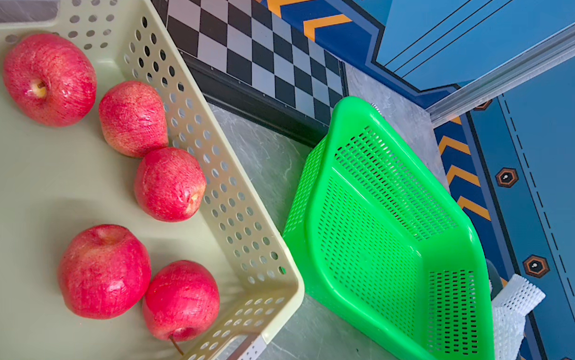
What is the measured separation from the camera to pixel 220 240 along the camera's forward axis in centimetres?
32.2

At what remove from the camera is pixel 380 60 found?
719 millimetres

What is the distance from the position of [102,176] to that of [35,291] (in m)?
0.10

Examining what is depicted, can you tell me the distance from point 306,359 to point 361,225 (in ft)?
0.72

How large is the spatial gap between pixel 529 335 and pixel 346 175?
568 millimetres

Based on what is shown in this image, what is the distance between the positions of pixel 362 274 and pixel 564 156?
1.845ft

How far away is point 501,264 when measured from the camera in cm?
74.2

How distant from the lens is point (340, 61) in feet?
1.85

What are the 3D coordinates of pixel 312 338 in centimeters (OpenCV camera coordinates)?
(2.9, 17.9, 36.4)

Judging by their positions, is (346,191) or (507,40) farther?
(507,40)

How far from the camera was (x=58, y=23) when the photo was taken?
255 millimetres

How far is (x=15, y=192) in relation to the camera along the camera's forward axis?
23.2 centimetres

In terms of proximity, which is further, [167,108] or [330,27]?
[330,27]

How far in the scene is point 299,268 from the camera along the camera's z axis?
320 millimetres

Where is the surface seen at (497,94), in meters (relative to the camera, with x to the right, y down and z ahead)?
(0.511, -0.190, 0.816)

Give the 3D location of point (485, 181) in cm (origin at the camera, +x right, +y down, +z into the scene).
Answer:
(48.9, 0.9, 80.4)

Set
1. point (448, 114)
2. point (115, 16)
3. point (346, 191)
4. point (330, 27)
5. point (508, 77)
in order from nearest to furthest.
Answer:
point (115, 16) < point (346, 191) < point (330, 27) < point (508, 77) < point (448, 114)

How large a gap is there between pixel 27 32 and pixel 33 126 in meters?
0.07

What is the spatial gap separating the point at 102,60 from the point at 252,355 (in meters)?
0.29

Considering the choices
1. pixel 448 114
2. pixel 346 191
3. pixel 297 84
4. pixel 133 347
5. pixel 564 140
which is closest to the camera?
pixel 133 347

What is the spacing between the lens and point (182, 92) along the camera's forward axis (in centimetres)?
28.6

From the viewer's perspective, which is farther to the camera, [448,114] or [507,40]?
[448,114]

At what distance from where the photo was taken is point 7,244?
0.22 m
